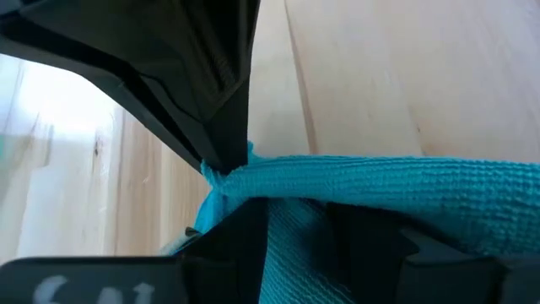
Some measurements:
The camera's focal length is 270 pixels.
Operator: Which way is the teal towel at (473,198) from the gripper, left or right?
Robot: The answer is right.
